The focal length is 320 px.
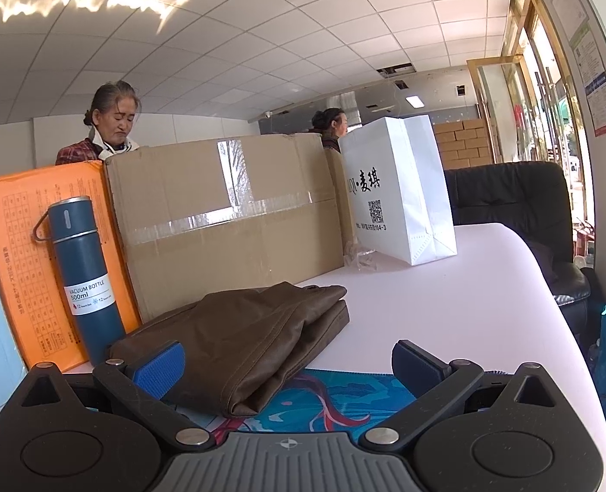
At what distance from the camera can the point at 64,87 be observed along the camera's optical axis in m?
2.431

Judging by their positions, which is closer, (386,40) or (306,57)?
(386,40)

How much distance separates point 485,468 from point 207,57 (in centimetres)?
383.1

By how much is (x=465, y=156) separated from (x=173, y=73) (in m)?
3.799

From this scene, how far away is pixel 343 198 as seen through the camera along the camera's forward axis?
0.695 m

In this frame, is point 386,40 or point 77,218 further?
point 386,40

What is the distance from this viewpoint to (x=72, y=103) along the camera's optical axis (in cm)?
288.1

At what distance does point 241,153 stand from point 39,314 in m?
0.406

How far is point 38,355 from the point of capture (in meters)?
0.302

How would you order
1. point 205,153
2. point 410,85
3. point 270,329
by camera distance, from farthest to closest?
point 410,85 > point 205,153 > point 270,329

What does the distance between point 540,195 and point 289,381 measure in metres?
1.599

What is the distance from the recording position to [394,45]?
3340 millimetres

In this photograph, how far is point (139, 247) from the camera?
42.3cm

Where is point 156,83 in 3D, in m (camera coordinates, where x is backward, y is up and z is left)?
(-3.273, 2.024, 1.747)

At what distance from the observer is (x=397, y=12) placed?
2545mm

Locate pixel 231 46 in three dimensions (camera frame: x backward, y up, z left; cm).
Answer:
(-290.1, 214.7, 72.2)

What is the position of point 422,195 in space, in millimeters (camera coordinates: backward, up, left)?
(-528, 89, -207)

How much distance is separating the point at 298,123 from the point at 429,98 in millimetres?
2439

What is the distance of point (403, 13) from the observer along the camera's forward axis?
256.2 cm

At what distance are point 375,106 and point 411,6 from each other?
2889 mm

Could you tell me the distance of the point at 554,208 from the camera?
120.8 cm

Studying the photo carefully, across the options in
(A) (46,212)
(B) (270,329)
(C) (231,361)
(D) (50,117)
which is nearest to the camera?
(C) (231,361)

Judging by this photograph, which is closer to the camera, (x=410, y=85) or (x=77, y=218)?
(x=77, y=218)
